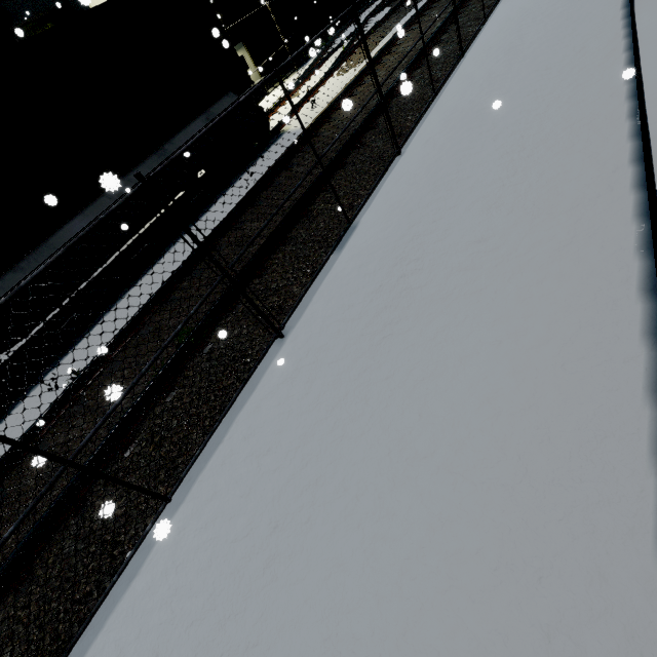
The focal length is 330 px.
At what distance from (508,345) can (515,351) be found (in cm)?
9

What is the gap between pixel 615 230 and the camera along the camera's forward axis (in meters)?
3.27

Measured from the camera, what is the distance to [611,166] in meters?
3.86

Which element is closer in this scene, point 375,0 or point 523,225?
point 523,225

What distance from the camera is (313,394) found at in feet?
11.8

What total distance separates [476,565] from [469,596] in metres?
0.18

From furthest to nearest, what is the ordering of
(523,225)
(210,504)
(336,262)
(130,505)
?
1. (336,262)
2. (523,225)
3. (130,505)
4. (210,504)

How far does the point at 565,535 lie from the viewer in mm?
2062

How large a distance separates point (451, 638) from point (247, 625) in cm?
155

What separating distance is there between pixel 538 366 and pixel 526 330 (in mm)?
404

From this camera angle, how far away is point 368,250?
14.6ft

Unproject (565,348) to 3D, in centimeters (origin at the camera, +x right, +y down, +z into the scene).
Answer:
(200, 17, 278)

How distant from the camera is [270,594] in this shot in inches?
104

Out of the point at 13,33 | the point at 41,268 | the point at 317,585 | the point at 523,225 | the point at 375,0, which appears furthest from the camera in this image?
the point at 375,0

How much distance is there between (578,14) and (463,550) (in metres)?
10.5

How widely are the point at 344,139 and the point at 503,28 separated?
4.65 metres

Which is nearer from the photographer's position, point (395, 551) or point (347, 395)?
point (395, 551)

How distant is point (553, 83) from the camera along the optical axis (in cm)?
565

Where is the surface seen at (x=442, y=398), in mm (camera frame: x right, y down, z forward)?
(1042, 640, 2990)

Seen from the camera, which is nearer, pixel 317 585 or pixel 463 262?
pixel 317 585

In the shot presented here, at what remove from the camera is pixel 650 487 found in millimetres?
2025

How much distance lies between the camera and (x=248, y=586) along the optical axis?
2725mm

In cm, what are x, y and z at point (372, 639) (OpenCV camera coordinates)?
(29, 205, 217)
